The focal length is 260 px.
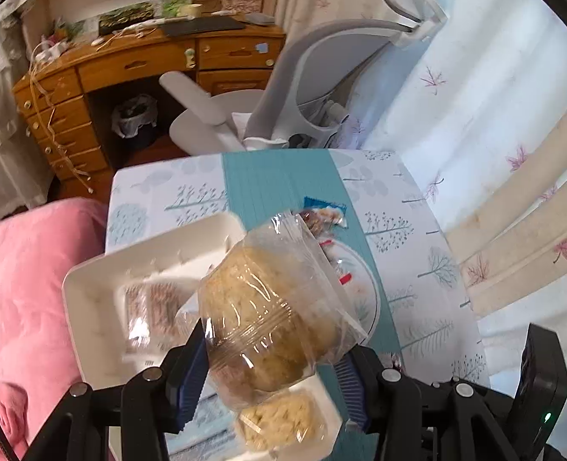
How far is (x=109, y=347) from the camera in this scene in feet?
0.911

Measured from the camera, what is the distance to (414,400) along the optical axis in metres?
0.058

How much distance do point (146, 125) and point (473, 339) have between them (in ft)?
5.331

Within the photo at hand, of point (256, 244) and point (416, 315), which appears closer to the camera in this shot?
point (256, 244)

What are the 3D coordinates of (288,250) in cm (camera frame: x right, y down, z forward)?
(0.2, 0.9, 11.8)

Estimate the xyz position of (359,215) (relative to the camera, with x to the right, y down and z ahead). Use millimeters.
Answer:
(143, -30, 484)

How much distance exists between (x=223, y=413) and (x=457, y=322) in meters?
0.451

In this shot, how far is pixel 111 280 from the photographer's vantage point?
305 mm

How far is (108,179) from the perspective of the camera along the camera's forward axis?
118.1 centimetres

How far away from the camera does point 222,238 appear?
36.5cm

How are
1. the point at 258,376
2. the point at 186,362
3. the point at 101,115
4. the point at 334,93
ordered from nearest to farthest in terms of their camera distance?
the point at 186,362, the point at 258,376, the point at 334,93, the point at 101,115

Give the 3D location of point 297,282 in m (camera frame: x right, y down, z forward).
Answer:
(0.006, 0.022, 0.110)

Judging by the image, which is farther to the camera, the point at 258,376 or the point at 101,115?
the point at 101,115

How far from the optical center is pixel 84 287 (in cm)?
27.3

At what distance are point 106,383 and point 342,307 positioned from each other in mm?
309

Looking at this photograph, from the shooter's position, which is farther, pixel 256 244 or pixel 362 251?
pixel 362 251

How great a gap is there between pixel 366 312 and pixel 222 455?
0.975ft

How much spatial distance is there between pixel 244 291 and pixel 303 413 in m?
0.231

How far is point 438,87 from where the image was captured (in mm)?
417

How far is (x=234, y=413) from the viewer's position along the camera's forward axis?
248 mm

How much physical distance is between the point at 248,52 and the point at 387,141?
69.5 cm

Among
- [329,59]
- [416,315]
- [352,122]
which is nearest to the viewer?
[416,315]

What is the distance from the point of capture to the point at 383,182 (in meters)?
0.553
